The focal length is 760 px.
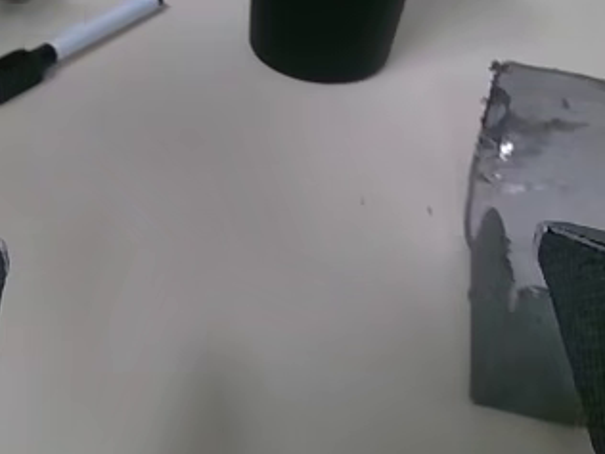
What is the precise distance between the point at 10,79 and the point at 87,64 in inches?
1.46

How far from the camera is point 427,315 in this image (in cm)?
22.0

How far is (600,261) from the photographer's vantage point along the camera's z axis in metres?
0.093

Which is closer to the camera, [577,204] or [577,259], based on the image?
[577,259]

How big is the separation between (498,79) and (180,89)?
11.5 cm

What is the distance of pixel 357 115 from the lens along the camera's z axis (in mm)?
292

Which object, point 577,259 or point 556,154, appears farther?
point 556,154

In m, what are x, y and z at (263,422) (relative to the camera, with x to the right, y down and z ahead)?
(-0.010, 0.047, 0.184)

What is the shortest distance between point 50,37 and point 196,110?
0.261ft

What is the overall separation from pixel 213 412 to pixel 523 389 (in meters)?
0.077

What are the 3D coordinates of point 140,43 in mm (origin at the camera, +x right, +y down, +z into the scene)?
(-68, -78, 313)

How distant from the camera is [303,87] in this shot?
0.303m

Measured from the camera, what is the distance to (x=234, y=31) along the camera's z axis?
12.96 inches

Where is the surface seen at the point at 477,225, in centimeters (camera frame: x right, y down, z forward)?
(5.4, -0.1, 24.7)

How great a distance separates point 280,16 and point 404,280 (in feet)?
0.396

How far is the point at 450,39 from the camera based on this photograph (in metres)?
0.347

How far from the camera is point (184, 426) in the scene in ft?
0.590

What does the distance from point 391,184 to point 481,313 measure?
6.3cm

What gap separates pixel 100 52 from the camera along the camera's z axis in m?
0.303

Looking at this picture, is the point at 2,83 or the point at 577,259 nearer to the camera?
the point at 577,259

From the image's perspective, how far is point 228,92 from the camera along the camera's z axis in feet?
0.963
